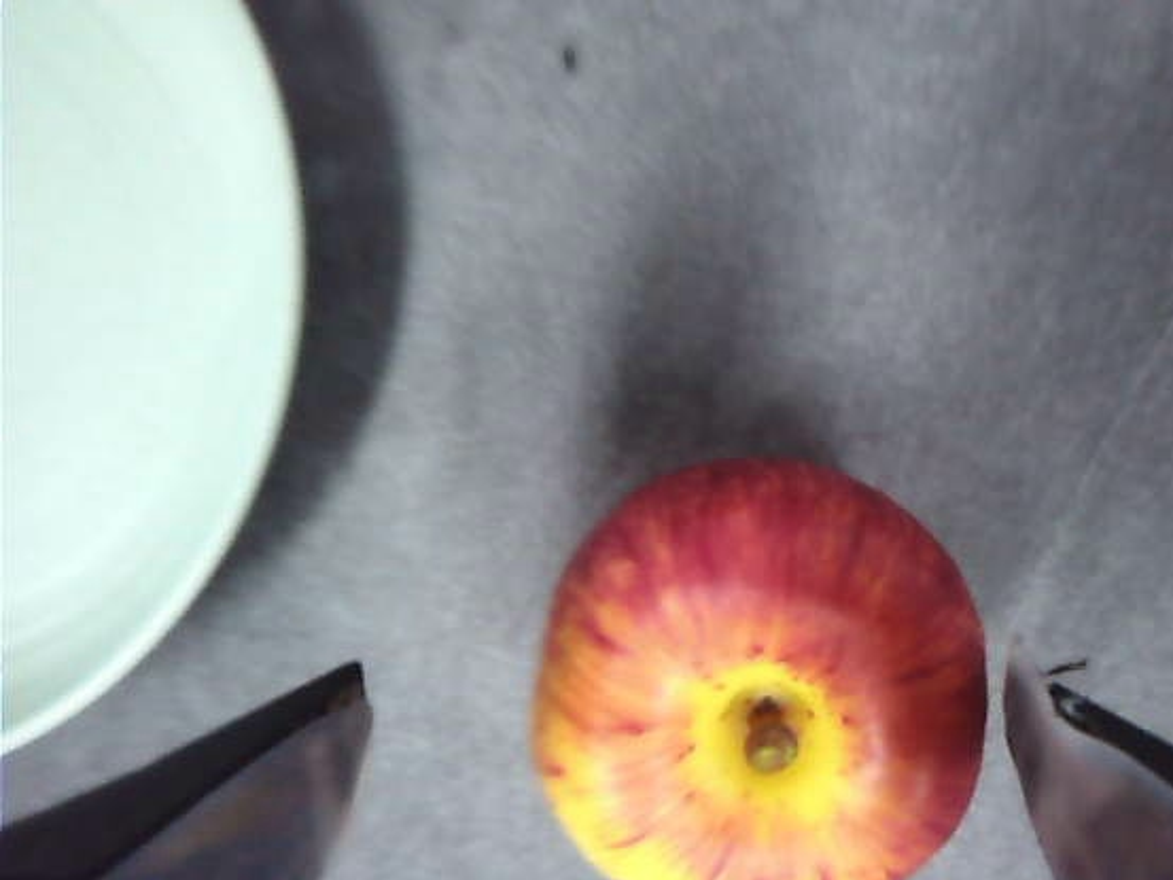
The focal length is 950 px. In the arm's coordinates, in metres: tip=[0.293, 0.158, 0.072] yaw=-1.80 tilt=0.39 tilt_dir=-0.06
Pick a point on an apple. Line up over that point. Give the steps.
Apple: at (766, 690)
Going straight down, the gripper lands at: (694, 690)
Gap right in the picture: about 0.010 m
Gap up in the picture: about 0.001 m
Picture right, in the arm's axes = (cos(yaw), sin(yaw)) = (cos(-1.80), sin(-1.80)) = (-0.227, -0.974)
Picture up, in the arm's axes = (-sin(yaw), cos(yaw)) = (0.974, -0.227)
Move = gap right * picture right + gap up * picture up = 0.010 * (-0.227, -0.974) + 0.001 * (0.974, -0.227) = (-0.001, -0.010) m
Goal = tip + move = (0.293, 0.158) + (-0.001, -0.010) = (0.292, 0.148) m
Length of the move = sqrt((-0.001)^2 + (-0.010)^2) = 0.010 m
Lined up before moving (within 0.02 m)? 0.010 < 0.02, so yes
